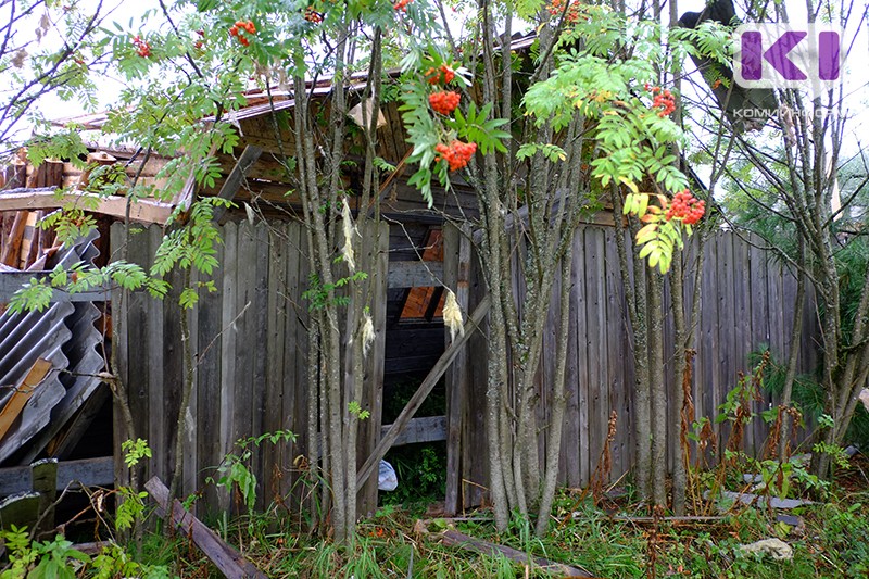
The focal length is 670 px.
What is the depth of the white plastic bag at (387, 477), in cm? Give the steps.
Endpoints: (385, 460), (384, 491)
Physical size ≈ 19.0 cm
Size in the image = √((385 − 384)² + (491 − 460)²) = 31 px
Depth = focal length × physical size ÷ size in the image = 670 × 19.0 ÷ 31 = 410.6 cm
